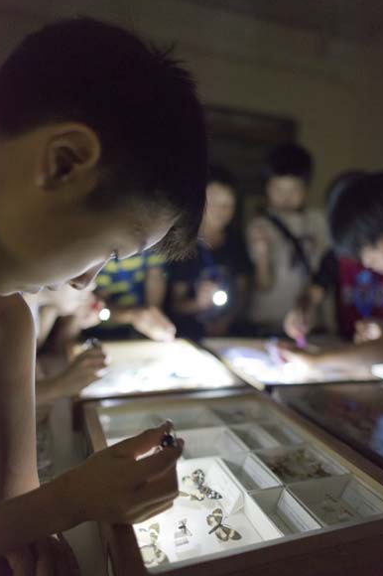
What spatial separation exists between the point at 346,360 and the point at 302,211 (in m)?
0.91

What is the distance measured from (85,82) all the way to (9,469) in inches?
19.9

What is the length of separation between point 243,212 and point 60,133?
219 centimetres

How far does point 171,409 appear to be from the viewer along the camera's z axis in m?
0.92

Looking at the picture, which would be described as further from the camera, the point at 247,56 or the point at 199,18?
the point at 247,56

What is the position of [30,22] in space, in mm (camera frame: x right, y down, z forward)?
(-208, -342, 550)

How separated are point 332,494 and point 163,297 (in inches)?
44.8

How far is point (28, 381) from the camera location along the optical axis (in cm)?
63

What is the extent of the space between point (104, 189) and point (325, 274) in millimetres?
1563

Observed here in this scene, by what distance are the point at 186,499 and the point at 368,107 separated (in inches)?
103

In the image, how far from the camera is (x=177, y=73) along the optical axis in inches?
19.2

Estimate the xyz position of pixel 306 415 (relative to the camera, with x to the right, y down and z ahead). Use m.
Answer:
(0.24, 0.27, 0.89)

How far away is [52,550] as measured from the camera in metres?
0.53

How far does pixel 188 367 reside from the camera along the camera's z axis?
121 cm

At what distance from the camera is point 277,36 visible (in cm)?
228

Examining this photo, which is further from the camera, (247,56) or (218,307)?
(247,56)

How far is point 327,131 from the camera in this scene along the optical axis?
271cm

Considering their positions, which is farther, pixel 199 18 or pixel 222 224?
pixel 222 224

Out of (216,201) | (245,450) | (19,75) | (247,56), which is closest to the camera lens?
(19,75)

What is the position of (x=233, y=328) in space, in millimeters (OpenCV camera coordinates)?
(174, 166, 1766)

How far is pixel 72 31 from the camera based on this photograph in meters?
0.46

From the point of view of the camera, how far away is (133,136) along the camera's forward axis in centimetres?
45

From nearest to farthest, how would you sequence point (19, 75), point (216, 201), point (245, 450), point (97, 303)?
point (19, 75), point (245, 450), point (97, 303), point (216, 201)
